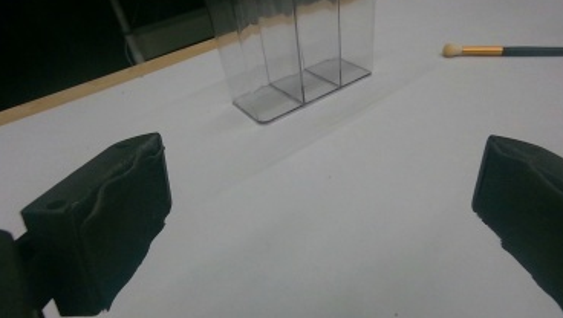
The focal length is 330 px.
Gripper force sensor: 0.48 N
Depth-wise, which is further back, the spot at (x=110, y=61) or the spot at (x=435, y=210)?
The spot at (x=110, y=61)

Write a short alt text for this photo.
A clear divided container and a brush on a white table, seen between two dark gripper fingers.

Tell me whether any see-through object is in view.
Yes, there is one.

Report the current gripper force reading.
0.48 N

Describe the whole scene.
A white tabletop with a tan edge fills most of the view. A clear container with dividers stands near the top, and a brush with a pale tip and a gold-coloured band lies at the upper right. Two dark gripper fingers reach in from the left and right sides.

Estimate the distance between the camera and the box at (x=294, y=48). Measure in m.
0.253 m

